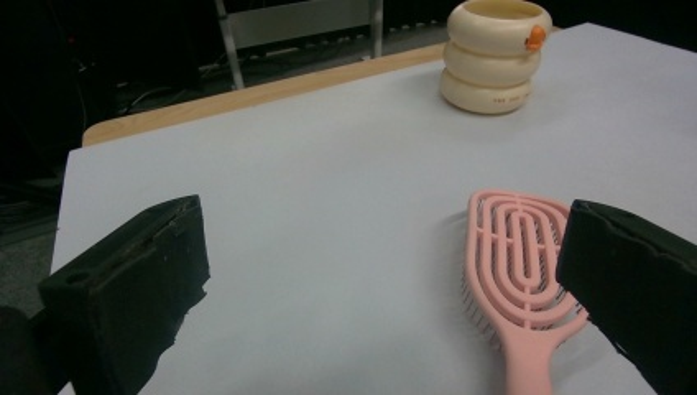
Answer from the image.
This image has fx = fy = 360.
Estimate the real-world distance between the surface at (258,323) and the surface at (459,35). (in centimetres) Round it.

Approx. 33 cm.

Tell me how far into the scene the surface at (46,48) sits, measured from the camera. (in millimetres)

Approx. 1037 mm.

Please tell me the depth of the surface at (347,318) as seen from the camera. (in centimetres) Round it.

Approx. 22 cm.

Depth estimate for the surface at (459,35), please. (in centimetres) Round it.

Approx. 36 cm.

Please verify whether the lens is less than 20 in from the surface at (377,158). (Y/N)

Y.

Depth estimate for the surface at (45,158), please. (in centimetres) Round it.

Approx. 116 cm.

